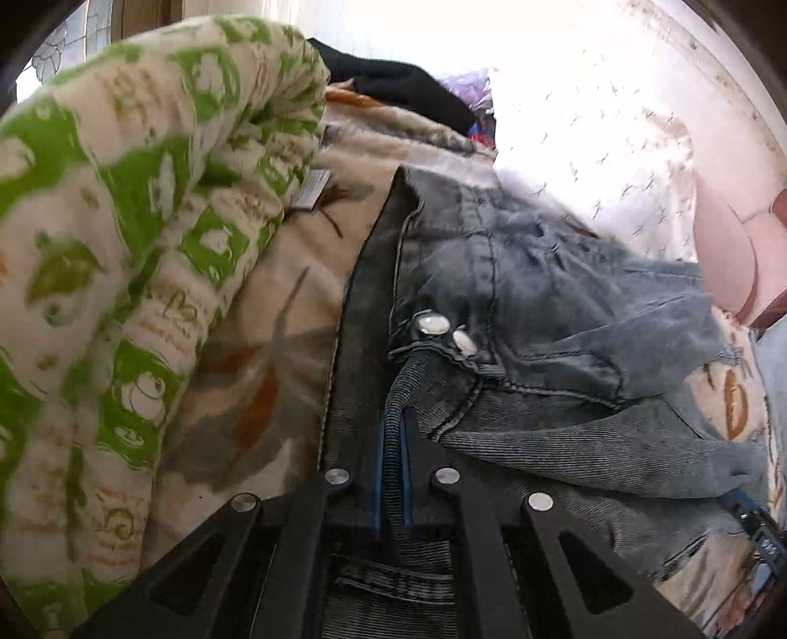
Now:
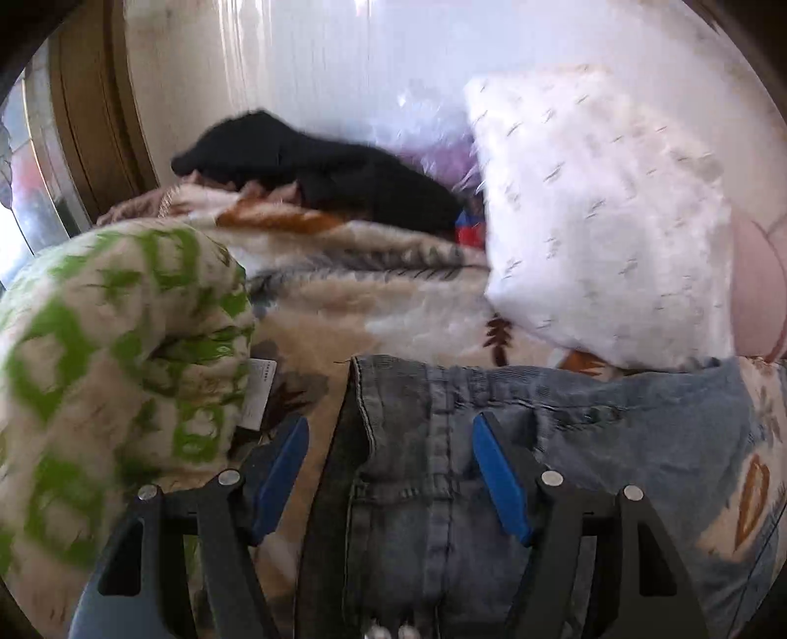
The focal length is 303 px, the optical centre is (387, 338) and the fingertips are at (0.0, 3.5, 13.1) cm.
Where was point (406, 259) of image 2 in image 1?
[432, 139]
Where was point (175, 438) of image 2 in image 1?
[260, 161]
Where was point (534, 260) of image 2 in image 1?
[530, 146]
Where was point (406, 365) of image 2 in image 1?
[439, 178]
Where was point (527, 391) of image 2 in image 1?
[531, 213]
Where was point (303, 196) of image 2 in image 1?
[356, 88]
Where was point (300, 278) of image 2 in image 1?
[352, 130]
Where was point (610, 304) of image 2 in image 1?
[588, 182]
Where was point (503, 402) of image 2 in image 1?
[514, 211]
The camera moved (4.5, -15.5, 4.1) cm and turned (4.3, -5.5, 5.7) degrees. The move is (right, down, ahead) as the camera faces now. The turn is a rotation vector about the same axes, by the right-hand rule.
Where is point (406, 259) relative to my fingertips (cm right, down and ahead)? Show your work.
In image 1: (432, 139)
Lens distortion: too large to triangulate
Depth by eye ≈ 28.7 cm
Right of the camera = (x - centre x) · depth / focal length = (406 - 387) · 28.7 / 303 = 1.8 cm
Down from the camera = (y - centre y) · depth / focal length = (259 - 338) · 28.7 / 303 = -7.5 cm
From the fingertips = (right, down, depth) - fingertips = (1.8, -7.5, 28.7) - (0.0, 3.5, 13.1) = (1.8, -11.0, 15.6) cm
Between the fingers? no
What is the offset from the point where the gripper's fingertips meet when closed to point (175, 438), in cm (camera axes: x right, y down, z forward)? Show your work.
In image 1: (260, 161)
Lens distortion: too large to triangulate
Depth by eye ≈ 13.9 cm
Right of the camera ≈ -12.5 cm
Down from the camera ≈ 5.9 cm
From the fingertips = (right, down, depth) - fingertips = (-12.5, 5.9, 13.9) - (0.0, 3.5, 13.1) = (-12.5, 2.4, 0.8) cm
Between the fingers? no
